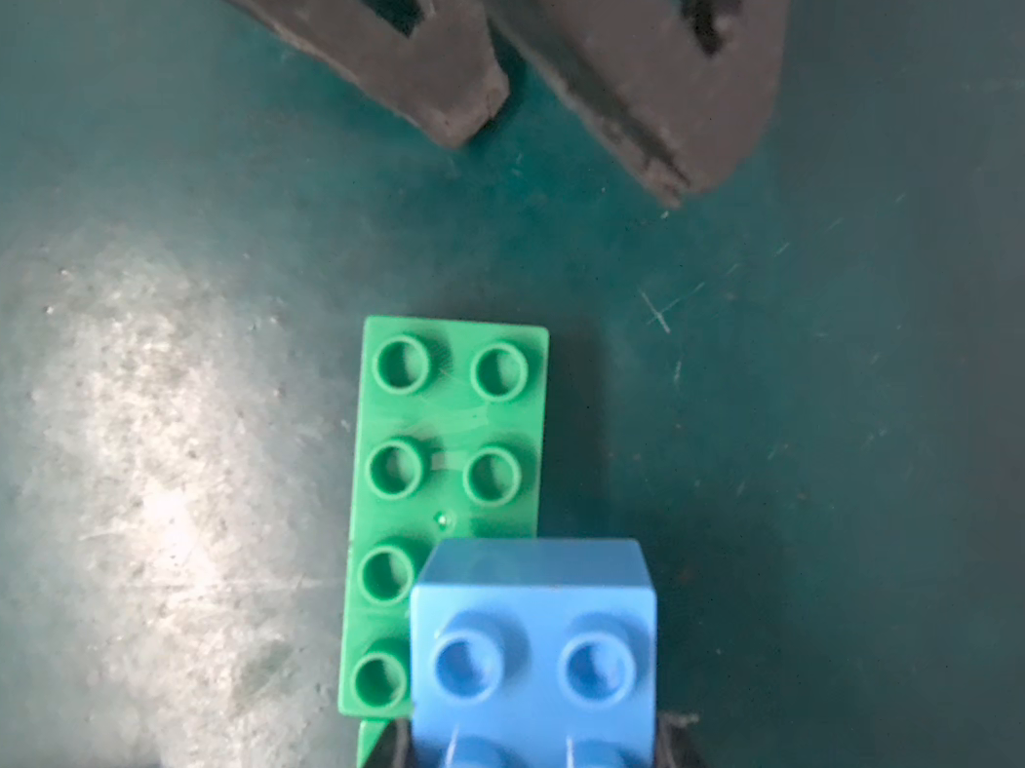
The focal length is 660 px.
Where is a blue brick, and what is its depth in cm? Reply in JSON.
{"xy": [530, 614], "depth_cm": 7.9}
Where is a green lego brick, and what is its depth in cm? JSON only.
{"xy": [452, 387], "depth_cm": 11.0}
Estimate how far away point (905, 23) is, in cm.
13.8
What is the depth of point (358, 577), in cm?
10.5
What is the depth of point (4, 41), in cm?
13.7
